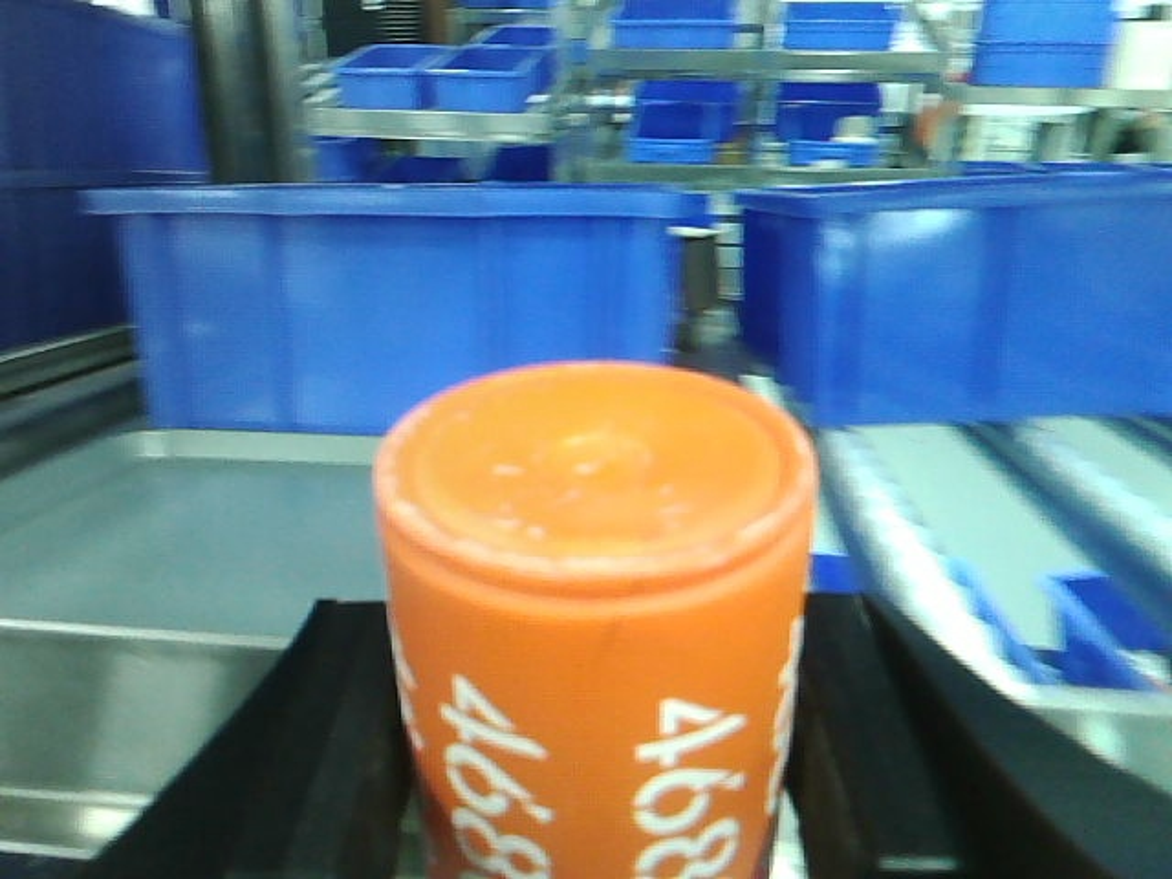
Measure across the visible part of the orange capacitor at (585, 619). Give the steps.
Actual size ≈ 3.9 cm
Edges: (389, 619), (801, 619)
Size in the image = 801 - 389 = 412 px
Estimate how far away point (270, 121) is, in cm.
98.5
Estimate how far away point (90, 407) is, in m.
0.67
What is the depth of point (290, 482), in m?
0.53
